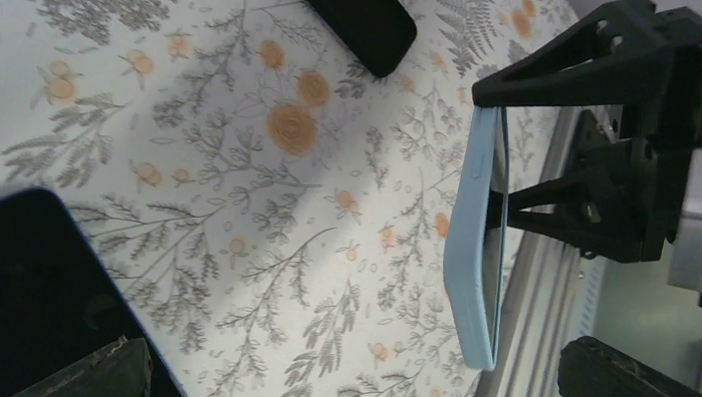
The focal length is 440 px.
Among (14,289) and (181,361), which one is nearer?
(14,289)

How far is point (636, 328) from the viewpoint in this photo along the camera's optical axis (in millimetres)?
570

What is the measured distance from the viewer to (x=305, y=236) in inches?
12.00

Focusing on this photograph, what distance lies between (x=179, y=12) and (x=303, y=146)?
0.391 ft

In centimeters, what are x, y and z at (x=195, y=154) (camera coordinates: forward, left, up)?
(26.9, 9.7, 2.7)

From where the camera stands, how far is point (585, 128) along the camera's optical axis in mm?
580

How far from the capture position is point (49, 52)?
0.231m

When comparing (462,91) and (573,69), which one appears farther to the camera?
(462,91)

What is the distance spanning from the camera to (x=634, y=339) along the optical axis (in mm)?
562

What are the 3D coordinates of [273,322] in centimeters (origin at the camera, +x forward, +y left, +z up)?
(27.8, 5.0, -8.0)

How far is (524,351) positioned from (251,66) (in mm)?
360

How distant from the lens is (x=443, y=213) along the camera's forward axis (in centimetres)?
39.5

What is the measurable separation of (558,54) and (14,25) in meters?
0.277

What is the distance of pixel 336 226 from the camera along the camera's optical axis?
0.322m

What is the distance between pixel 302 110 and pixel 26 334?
215mm

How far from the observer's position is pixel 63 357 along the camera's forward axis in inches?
8.01

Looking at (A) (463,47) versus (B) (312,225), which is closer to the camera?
(B) (312,225)

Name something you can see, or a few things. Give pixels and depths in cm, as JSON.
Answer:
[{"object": "case", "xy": [475, 258], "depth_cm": 15.2}]
